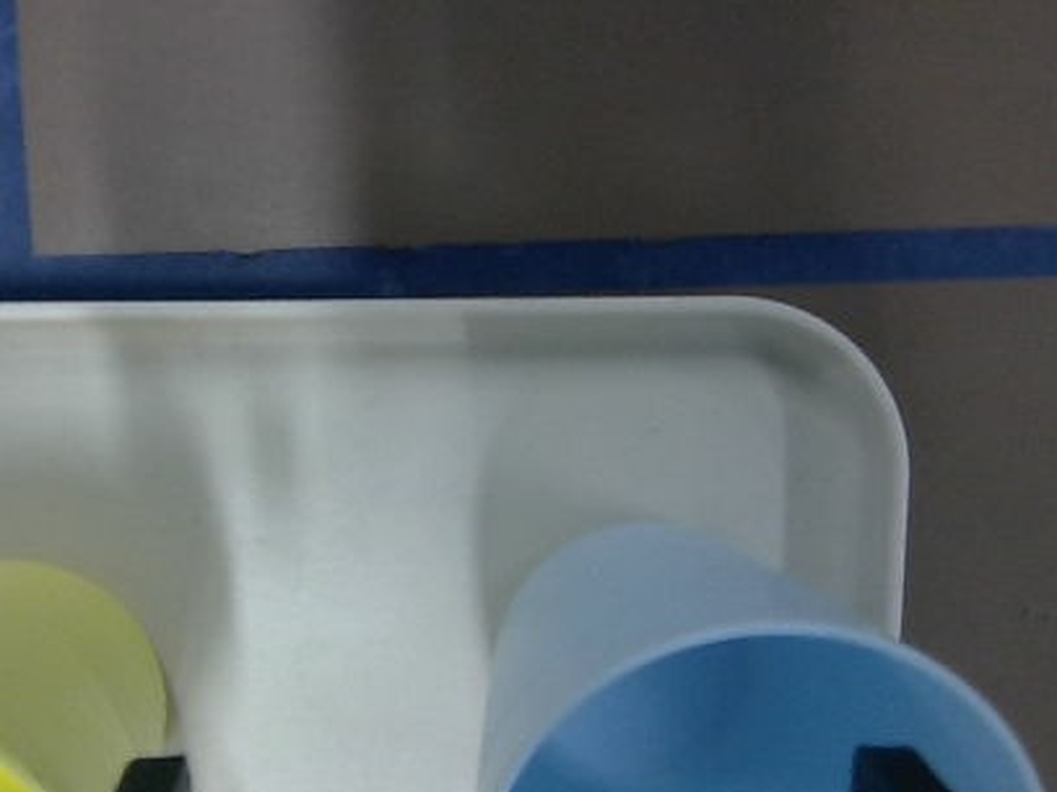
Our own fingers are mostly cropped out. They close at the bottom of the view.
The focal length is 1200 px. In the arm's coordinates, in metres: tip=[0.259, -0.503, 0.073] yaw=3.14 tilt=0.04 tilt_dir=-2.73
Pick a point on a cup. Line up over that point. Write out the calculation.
Cup: pixel (684, 705)
Spot straight below the gripper: (512, 774)
Offset right in the image ≈ 0.040 m
Offset up in the image ≈ -0.019 m, after correcting for the viewing angle (in raw pixels, the point is above the landing spot)
Image right, in the arm's axes = (cos(yaw), sin(yaw)) = (cos(3.14), sin(3.14)) = (-1.000, 0.002)
Image up, in the arm's axes = (-sin(yaw), cos(yaw)) = (-0.002, -1.000)
Move = offset right × image right + offset up × image up = 0.040 × (-1.000, 0.002) + (-0.019) × (-0.002, -1.000) = (-0.040, 0.019) m
Target = tip + move = (0.259, -0.503) + (-0.040, 0.019) = (0.219, -0.484) m
Distance to move = √((-0.040)² + 0.019²) = 0.044 m
Already lined up (within 0.02 m)? 0.044 ≥ 0.02, so no
